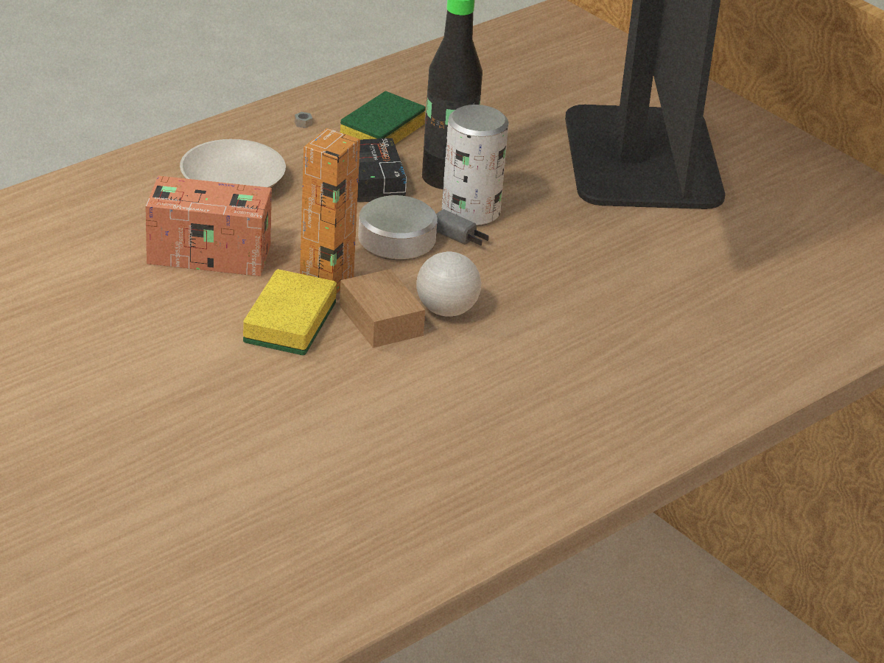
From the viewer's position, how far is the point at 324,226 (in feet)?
7.35

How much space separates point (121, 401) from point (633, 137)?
726 millimetres

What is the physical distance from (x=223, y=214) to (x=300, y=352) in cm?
18.3

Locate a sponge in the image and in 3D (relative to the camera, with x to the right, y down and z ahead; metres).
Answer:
(384, 118), at (-0.067, -0.249, 2.549)

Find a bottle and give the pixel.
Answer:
(450, 86)

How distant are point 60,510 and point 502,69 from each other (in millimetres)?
985

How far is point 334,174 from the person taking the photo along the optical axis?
2.20m

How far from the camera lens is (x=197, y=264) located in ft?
7.57

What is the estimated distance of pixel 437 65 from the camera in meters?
2.40

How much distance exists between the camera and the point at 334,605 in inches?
74.72

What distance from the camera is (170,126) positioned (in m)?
3.94

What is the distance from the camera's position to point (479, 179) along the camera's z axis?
7.798 ft

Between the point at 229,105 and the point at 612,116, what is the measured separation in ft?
5.00

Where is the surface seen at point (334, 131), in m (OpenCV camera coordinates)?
(-0.111, -0.205, 2.227)

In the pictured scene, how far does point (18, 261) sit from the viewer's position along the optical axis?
7.560 ft

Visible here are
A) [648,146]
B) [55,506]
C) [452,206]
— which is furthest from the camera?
[648,146]

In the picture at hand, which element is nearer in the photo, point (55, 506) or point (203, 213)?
point (55, 506)

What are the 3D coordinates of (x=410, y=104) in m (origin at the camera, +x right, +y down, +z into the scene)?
(-0.037, -0.270, 2.581)

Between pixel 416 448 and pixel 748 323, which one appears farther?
pixel 748 323
